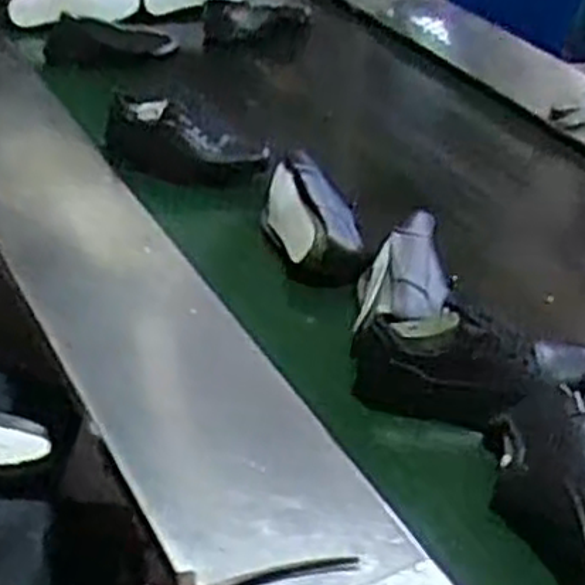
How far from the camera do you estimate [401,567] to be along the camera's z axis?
34.77 inches

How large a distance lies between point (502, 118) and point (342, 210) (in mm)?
461

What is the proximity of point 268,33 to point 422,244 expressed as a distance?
3.032 feet

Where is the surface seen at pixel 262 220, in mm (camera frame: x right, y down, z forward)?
(-46, -110, 1465)

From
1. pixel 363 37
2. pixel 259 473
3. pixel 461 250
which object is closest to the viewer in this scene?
pixel 259 473

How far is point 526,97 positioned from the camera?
1843 mm

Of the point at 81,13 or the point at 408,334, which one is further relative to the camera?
the point at 81,13

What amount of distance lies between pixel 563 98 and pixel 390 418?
1002mm

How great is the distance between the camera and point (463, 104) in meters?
1.606

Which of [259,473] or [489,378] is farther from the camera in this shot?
[489,378]

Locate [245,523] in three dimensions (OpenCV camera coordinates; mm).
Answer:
(-46, 226, 917)

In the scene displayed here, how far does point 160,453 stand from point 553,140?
108.2cm

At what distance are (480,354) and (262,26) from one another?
123.0 cm

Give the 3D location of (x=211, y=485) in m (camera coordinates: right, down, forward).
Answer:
(-0.081, 0.194, 0.947)

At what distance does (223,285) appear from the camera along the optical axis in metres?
1.363

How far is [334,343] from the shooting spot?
4.631 ft

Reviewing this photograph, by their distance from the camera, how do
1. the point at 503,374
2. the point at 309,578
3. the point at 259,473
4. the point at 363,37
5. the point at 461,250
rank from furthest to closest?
the point at 363,37
the point at 461,250
the point at 503,374
the point at 259,473
the point at 309,578

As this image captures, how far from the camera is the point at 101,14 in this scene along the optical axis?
204.0 cm

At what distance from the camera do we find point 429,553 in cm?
91.0

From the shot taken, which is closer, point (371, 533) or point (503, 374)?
point (371, 533)

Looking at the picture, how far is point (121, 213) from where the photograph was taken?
1.467 meters

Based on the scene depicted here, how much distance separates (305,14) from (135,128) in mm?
677

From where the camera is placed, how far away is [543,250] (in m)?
1.710
